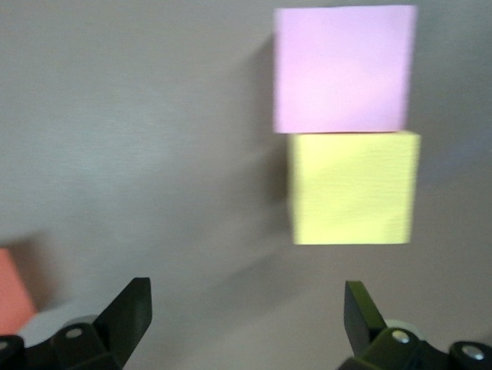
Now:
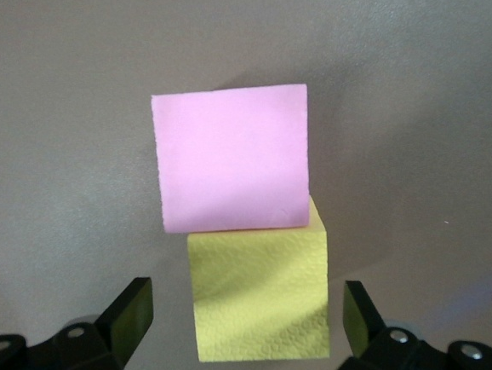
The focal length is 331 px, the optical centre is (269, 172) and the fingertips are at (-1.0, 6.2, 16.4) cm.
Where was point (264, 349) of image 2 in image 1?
[353, 235]
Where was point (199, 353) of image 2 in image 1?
[298, 238]
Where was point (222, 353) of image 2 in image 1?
[318, 238]
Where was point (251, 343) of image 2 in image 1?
[343, 230]
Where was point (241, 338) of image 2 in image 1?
[335, 226]
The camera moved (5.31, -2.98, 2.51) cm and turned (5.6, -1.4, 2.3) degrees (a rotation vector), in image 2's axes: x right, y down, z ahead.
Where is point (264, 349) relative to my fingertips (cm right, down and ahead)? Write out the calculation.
Match in image 1: (353, 235)
Lens distortion: small
With the camera's turn undone = (353, 235) rotated by (-5.6, 1.4, -2.3) degrees = (367, 266)
Shift in x = 367 - 264 = 103 px
Pixels from centre = 367 - 269 = 98 px
Depth = (focal length × move right - pixels from centre × move ahead) / shift = (331 × 5.31 - 98 × 2.51) / 103 = (1757.61 - 245.98) / 103 = 1511.63 / 103 = 14.7 cm
Right of the camera = (x - centre x) × depth / focal length = (264 - 269) × 14.7 / 331 = -0.2 cm
Down from the camera = (y - centre y) × depth / focal length = (349 - 172) × 14.7 / 331 = 7.9 cm
From the fingertips = (right, down, depth) - fingertips = (-0.2, 7.9, 14.7) - (-1.0, 6.2, 16.4) = (0.8, 1.7, -1.7) cm
Would closing now pinch that exact spot? maybe
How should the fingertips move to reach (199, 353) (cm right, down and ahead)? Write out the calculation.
Match in image 1: (298, 238)
Lens distortion: small
With the camera's turn undone = (298, 238) rotated by (-5.6, 1.4, -2.3) degrees = (310, 271)
Shift in x = 310 - 199 = 111 px
Pixels from centre = 310 - 269 = 41 px
Depth = (focal length × move right - pixels from centre × move ahead) / shift = (331 × 5.31 - 41 × 2.51) / 111 = (1757.61 - 102.91) / 111 = 1654.7 / 111 = 14.9 cm
Right of the camera = (x - centre x) × depth / focal length = (199 - 269) × 14.9 / 331 = -3.2 cm
Down from the camera = (y - centre y) × depth / focal length = (353 - 172) × 14.9 / 331 = 8.1 cm
From the fingertips = (right, down, depth) - fingertips = (-3.2, 8.1, 14.9) - (-1.0, 6.2, 16.4) = (-2.2, 1.9, -1.5) cm
Would closing now pinch that exact spot? no
